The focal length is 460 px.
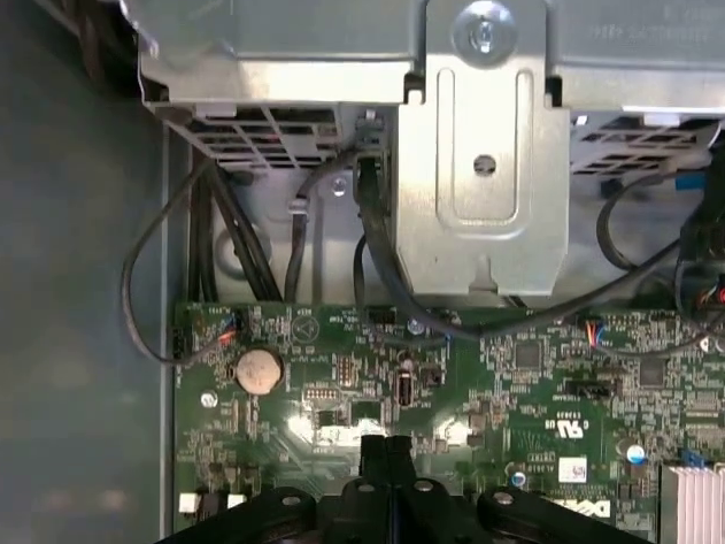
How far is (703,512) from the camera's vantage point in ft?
0.659

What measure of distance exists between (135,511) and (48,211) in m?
0.124

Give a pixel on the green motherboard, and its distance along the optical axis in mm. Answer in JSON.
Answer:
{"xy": [511, 365], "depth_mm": 209}

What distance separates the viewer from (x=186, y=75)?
0.420ft

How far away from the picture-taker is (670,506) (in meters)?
0.203

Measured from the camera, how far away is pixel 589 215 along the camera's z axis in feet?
0.733

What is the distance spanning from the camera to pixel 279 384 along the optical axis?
20.7 cm

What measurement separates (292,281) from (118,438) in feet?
0.317

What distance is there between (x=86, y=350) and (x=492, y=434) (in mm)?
169

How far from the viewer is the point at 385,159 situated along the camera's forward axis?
143 mm

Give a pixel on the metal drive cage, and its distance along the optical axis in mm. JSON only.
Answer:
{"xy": [483, 169], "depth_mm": 128}

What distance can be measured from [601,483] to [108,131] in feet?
0.825

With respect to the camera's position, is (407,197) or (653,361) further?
(653,361)

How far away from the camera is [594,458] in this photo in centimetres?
20.9

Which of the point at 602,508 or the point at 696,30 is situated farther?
the point at 602,508

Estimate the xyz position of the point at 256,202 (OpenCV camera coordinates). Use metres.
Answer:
(-0.052, -0.034, 0.225)

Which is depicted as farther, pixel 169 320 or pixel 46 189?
pixel 169 320

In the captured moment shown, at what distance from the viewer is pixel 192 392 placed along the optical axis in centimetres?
20.7

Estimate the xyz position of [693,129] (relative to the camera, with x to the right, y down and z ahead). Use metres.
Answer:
(0.106, -0.046, 0.146)
